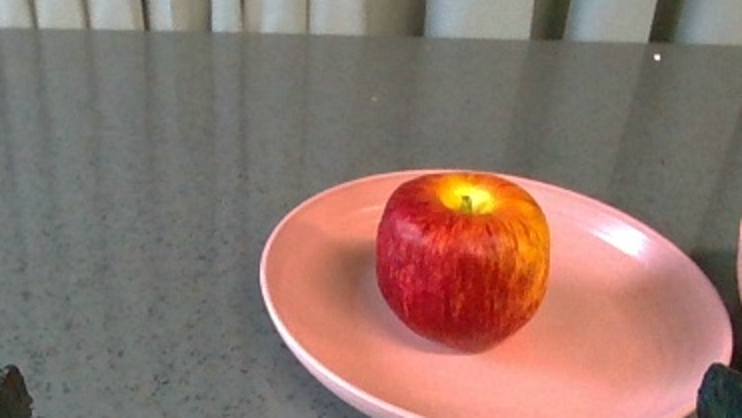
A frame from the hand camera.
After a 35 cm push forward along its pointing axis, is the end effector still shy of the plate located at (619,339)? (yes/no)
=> No.
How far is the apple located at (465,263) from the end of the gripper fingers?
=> 20.8 cm.
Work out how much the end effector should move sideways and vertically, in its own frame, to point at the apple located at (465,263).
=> Right by 6.2 cm and down by 9.8 cm.
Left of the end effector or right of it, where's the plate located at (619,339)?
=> Right.
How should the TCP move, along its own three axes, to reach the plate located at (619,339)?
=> Right by 13.8 cm, down by 14.9 cm and forward by 18.9 cm.
